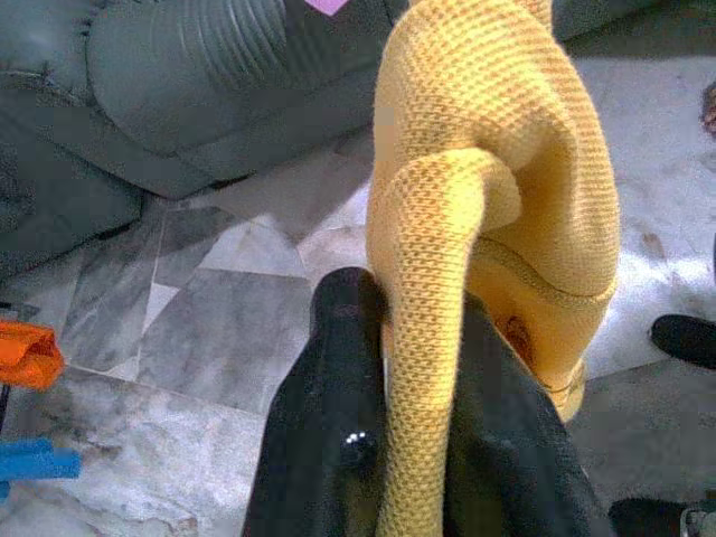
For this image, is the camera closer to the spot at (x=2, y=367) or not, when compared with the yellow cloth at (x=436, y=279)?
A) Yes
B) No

B

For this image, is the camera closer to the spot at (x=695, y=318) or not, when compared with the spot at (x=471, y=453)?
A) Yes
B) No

B

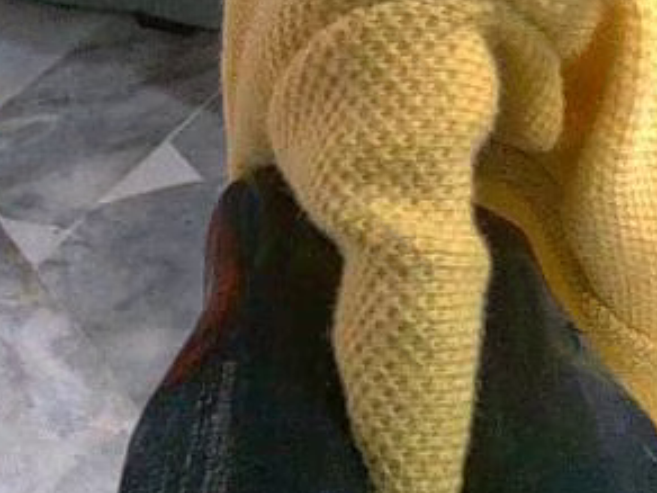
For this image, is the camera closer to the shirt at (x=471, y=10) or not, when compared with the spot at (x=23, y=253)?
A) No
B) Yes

B

